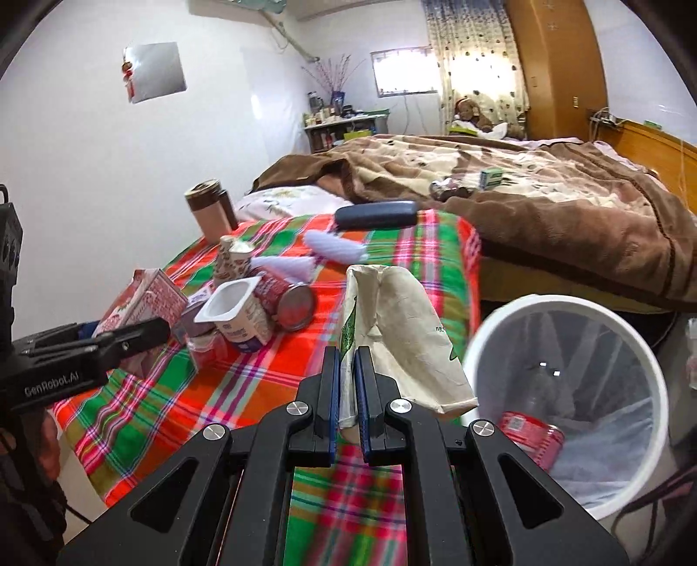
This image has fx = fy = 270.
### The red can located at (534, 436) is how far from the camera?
7.4 in

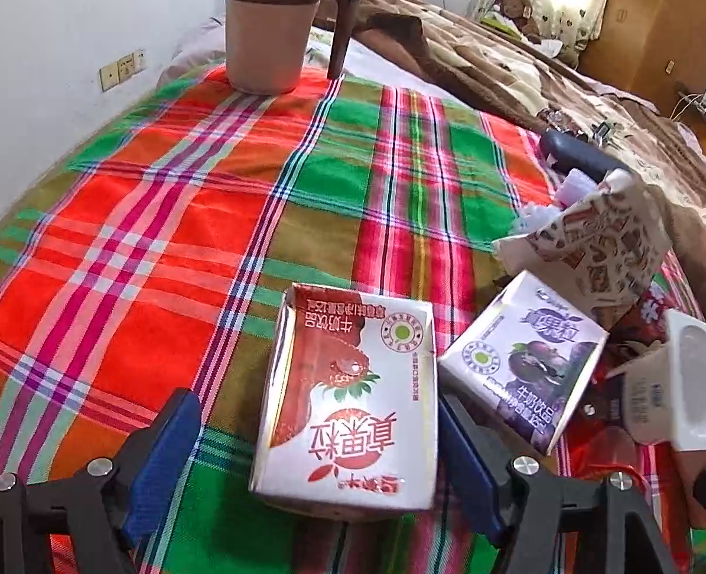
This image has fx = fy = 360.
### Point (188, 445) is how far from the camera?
3.8 in

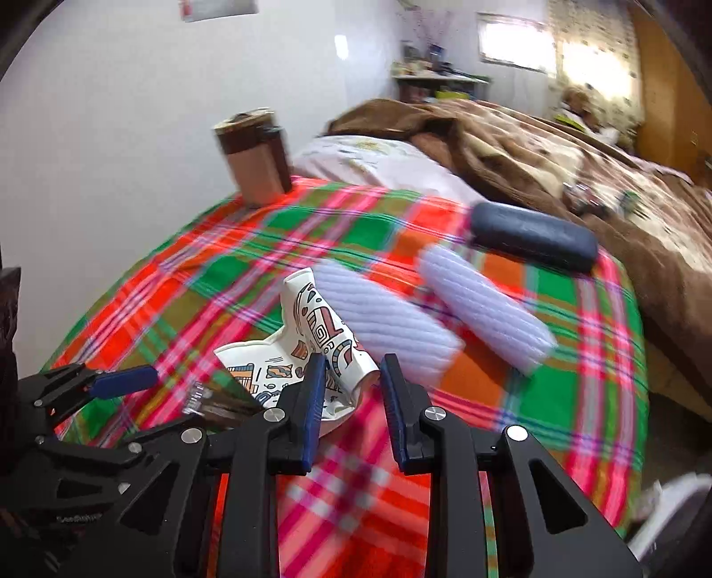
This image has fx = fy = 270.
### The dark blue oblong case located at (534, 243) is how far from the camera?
8.3 in

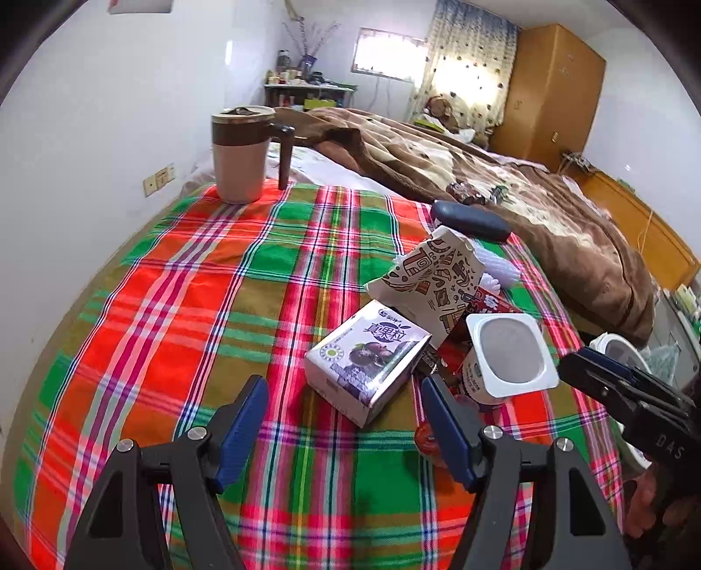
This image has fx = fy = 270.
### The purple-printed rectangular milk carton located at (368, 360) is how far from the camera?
6.1 in

